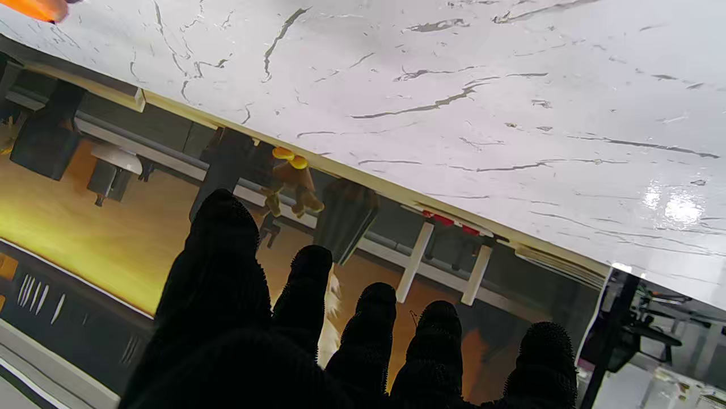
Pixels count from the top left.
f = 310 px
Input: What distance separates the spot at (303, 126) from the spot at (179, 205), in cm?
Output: 56.6 cm
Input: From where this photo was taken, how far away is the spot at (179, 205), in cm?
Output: 77.4 cm
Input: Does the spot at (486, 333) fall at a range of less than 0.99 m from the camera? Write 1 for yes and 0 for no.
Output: 1
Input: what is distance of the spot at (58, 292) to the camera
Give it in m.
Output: 0.806 m
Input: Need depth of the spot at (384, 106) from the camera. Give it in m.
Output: 0.220 m
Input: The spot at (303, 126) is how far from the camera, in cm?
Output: 35.6 cm
